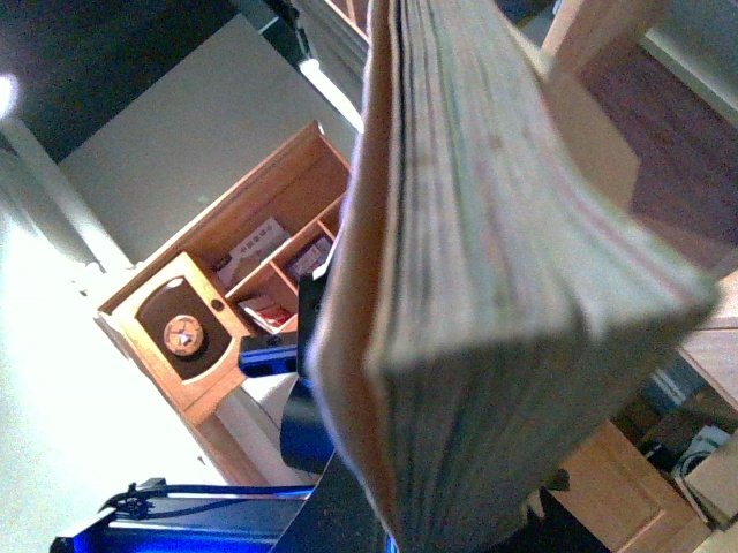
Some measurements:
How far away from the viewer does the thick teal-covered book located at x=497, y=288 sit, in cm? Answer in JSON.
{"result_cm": 6.3}
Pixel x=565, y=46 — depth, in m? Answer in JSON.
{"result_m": 0.430}
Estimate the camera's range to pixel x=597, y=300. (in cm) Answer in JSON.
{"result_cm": 6.3}
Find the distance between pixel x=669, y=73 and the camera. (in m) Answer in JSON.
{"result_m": 0.662}
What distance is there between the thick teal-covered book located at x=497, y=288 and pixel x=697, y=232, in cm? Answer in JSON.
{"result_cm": 72.5}
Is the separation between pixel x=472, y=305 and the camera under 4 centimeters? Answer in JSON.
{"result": false}
